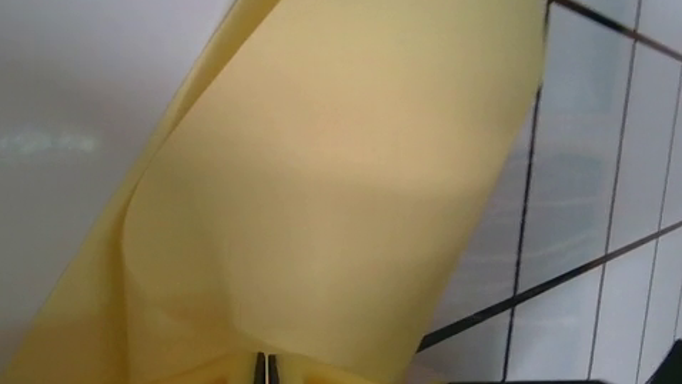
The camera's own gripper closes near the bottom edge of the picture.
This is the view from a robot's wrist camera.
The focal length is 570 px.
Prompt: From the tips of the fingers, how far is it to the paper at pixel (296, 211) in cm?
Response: Roughly 3.0 cm

